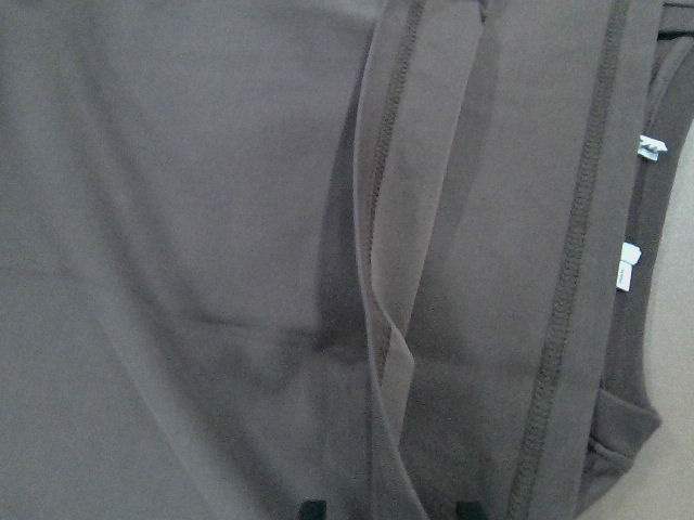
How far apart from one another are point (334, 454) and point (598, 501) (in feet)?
0.315

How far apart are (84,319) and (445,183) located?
16.4 cm

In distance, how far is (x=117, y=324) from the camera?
0.210 metres

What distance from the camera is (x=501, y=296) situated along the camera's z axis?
0.200 metres

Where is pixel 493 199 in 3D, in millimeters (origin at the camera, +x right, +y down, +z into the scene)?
(61, -25, 211)

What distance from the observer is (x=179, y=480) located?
19.3 cm

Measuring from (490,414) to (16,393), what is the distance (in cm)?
19.1

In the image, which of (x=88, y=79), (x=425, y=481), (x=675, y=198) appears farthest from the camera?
(x=88, y=79)

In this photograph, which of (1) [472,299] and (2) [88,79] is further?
(2) [88,79]

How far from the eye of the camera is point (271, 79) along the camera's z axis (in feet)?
0.773

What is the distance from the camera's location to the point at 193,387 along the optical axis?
0.199 metres

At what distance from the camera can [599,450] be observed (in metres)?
0.181

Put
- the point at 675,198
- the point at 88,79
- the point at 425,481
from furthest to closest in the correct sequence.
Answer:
the point at 88,79 → the point at 675,198 → the point at 425,481

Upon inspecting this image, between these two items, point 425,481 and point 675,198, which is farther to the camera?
point 675,198

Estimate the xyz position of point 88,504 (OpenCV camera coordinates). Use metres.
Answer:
(-0.100, 0.095, 0.192)

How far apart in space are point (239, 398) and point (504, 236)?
0.411ft

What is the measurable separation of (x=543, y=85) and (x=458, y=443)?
15.8 centimetres

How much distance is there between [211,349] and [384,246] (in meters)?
0.082

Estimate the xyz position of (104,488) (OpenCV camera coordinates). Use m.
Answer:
(-0.094, 0.089, 0.193)

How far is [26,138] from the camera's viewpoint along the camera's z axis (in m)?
0.238

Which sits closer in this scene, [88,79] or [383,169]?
[383,169]

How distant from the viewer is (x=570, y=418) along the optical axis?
0.184 m

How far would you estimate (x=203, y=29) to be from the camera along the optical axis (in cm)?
24.6
